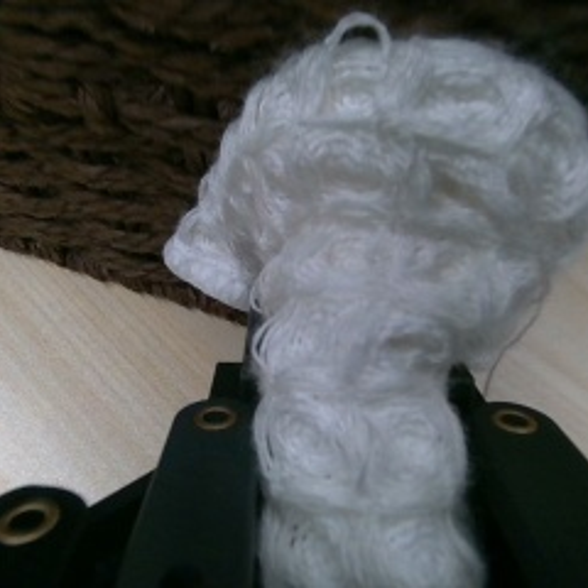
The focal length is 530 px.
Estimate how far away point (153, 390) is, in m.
0.14
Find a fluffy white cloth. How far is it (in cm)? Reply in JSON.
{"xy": [400, 233], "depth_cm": 6.7}
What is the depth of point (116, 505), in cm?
6.8
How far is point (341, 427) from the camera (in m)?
0.07
